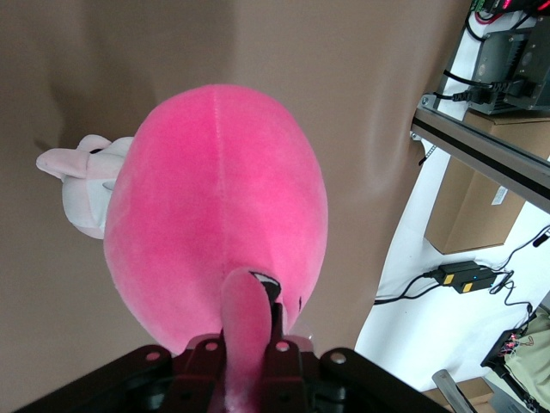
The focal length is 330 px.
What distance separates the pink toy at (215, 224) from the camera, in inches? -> 6.4in
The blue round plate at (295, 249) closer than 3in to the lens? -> not found
